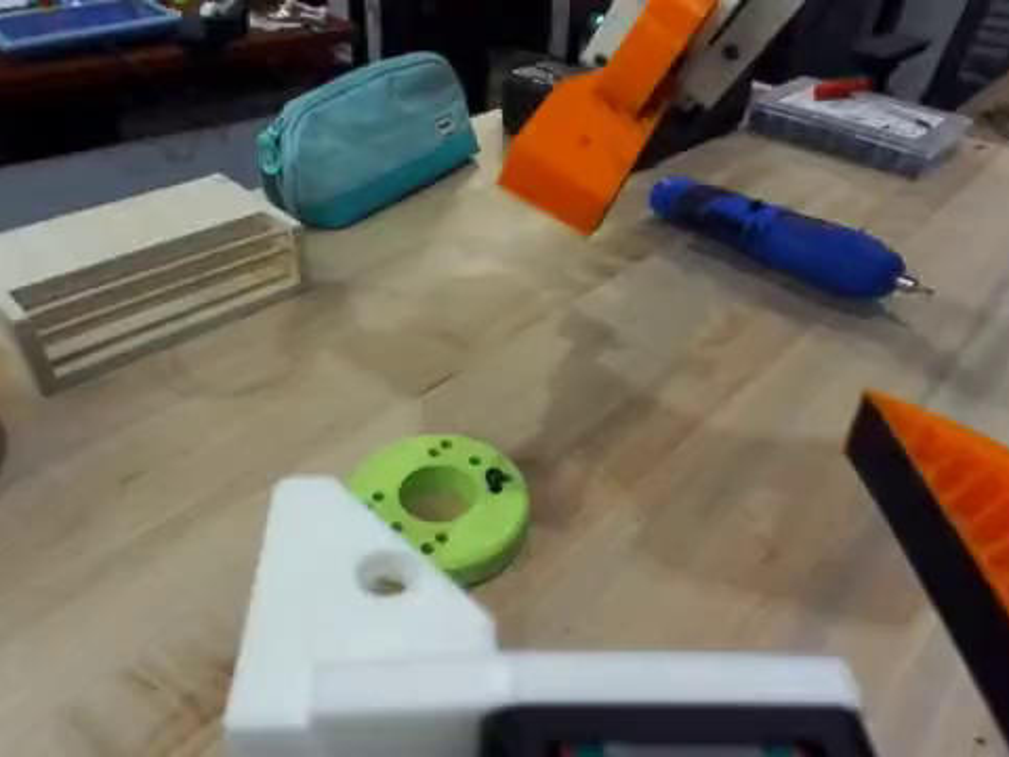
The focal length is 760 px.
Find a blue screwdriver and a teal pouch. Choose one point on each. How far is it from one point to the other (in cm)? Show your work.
Blue screwdriver: at (827, 253), depth ≈ 54.9 cm
Teal pouch: at (368, 137), depth ≈ 63.1 cm
Gap in the image plane ≈ 36.0 cm
Depth gap = 63.1 − 54.9 = 8.2 cm
Total distance = √(gap in the image plane² + depth gap²) = √(36.0² + 8.2²) = 36.9 cm
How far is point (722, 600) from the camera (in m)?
0.35
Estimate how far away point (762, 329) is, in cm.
53.0
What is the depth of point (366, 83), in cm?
63.3
